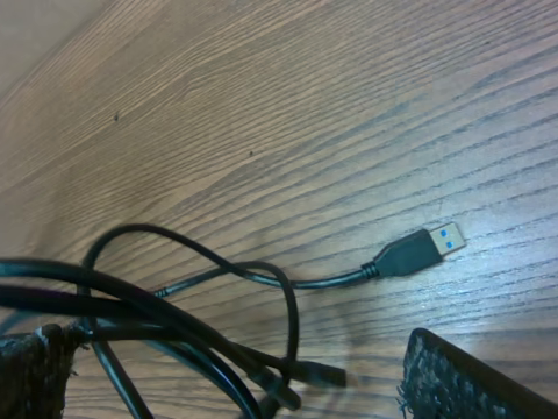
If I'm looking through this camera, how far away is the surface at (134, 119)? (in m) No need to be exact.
0.33 metres
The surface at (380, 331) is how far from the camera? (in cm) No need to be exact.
20 centimetres
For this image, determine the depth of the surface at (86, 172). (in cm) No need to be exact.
35 centimetres
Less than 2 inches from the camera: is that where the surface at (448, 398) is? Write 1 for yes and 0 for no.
0
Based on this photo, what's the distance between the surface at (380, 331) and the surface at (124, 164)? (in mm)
250 millimetres
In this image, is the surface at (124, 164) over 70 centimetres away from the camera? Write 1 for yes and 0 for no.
0
